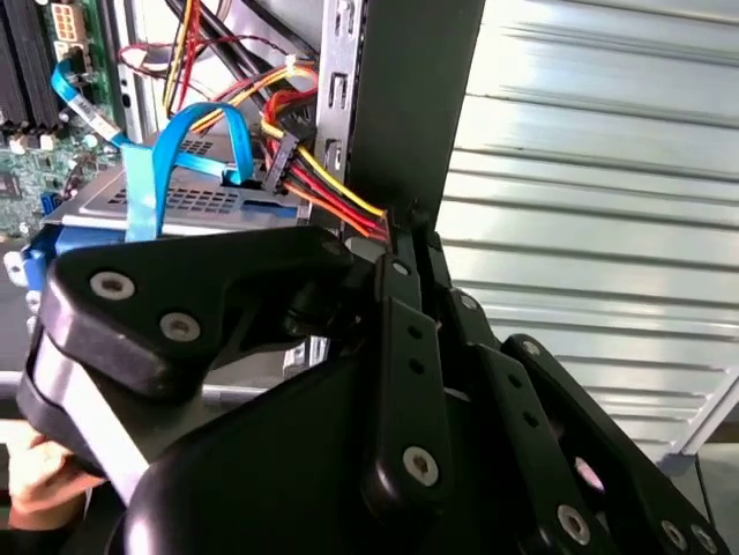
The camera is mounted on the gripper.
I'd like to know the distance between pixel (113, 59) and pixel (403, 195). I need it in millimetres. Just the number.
236
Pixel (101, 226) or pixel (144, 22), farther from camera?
pixel (144, 22)
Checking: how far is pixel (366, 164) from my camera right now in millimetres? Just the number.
163
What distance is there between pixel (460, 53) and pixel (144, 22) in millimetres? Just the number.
230
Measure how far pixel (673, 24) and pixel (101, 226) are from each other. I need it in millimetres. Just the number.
359
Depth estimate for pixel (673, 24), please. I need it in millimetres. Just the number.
294
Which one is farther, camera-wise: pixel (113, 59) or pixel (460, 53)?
pixel (113, 59)
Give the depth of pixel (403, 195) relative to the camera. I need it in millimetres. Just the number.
169
